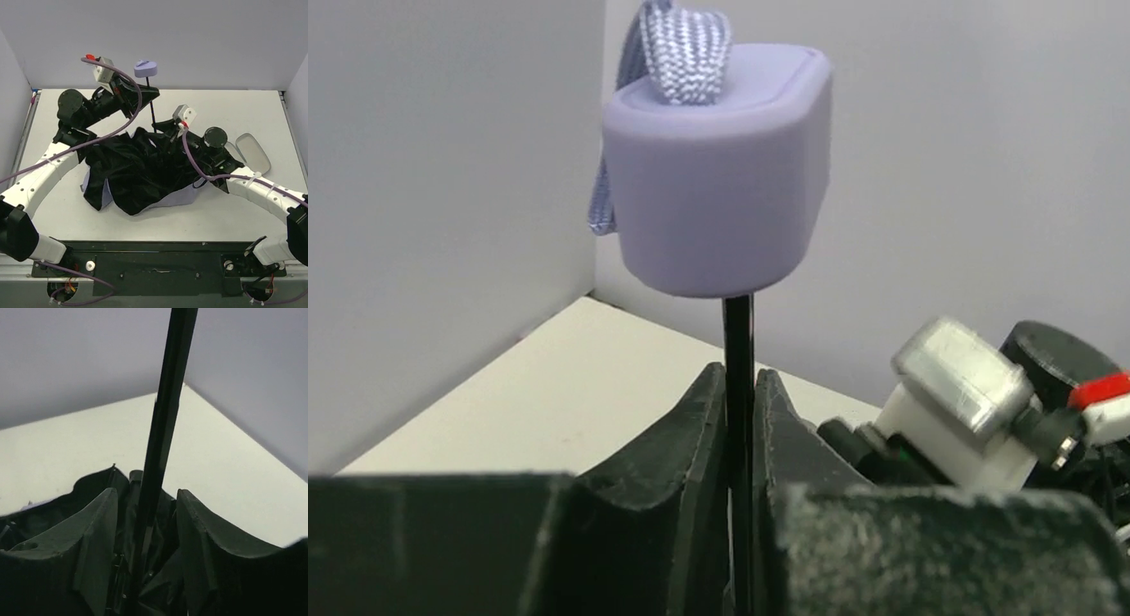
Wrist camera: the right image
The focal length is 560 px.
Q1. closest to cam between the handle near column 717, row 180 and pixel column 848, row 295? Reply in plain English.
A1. The handle near column 717, row 180, by the look of it.

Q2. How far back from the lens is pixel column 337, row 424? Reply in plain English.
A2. I'd estimate 60.1 cm.

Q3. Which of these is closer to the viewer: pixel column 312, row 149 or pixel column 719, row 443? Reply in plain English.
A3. Pixel column 719, row 443, it seems.

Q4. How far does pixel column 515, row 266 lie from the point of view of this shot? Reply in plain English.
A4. 77.5 cm, roughly.

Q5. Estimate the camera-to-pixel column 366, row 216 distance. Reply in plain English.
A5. It's 54.6 cm away.

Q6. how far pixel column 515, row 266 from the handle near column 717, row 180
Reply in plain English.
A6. The distance is about 74.7 cm.

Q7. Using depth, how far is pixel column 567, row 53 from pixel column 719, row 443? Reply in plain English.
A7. Roughly 73.3 cm in a straight line.

